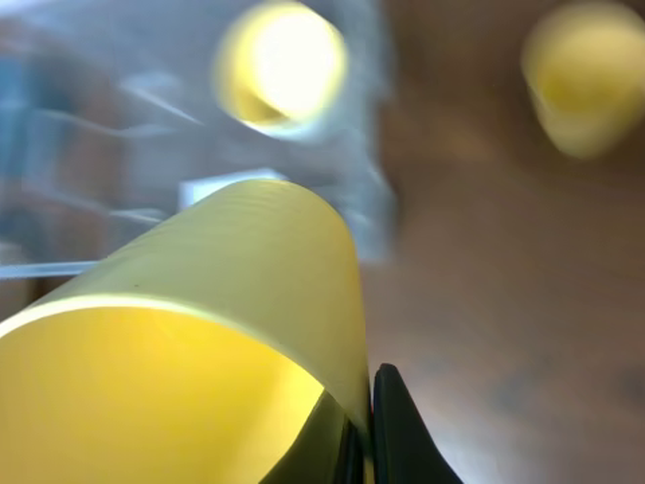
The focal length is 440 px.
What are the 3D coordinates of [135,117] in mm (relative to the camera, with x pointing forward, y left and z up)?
(557, 230, 154)

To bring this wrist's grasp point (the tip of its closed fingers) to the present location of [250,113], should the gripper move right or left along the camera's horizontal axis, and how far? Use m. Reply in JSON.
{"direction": "left", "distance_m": 0.073}

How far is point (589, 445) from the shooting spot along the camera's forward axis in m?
0.309

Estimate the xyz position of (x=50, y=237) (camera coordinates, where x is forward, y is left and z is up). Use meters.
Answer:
(0.595, 0.351, 0.006)

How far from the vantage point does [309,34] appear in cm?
38.5

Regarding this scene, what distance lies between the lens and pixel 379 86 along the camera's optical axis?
42.3cm

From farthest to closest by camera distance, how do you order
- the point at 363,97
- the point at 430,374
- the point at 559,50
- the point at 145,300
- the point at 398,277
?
1. the point at 363,97
2. the point at 398,277
3. the point at 430,374
4. the point at 559,50
5. the point at 145,300

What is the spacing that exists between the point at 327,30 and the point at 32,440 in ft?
1.215

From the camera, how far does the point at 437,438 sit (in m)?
0.357

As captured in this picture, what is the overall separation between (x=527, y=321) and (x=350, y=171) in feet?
0.690

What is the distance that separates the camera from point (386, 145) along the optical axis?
16.23 inches

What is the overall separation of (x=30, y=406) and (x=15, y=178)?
66.5 centimetres

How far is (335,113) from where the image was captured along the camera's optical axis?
435mm

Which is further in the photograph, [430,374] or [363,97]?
[363,97]

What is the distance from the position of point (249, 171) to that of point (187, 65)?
166mm

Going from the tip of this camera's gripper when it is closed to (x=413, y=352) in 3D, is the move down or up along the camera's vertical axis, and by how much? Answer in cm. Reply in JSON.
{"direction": "down", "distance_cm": 6.2}

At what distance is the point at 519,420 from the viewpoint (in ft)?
1.089

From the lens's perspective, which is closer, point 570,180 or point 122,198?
point 570,180

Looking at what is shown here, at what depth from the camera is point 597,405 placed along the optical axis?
0.310 m

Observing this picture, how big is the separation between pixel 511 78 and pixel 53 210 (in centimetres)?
57.5

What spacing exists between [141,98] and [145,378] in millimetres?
508

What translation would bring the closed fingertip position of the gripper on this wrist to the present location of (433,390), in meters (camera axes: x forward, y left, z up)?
(0.269, -0.086, -0.092)

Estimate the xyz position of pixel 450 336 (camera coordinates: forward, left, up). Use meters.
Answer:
(0.363, -0.110, -0.081)

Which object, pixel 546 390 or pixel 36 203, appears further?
pixel 36 203

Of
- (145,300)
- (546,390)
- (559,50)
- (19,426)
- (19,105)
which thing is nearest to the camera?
(145,300)

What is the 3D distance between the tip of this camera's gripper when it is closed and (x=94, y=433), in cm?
6.7

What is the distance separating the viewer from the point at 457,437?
350mm
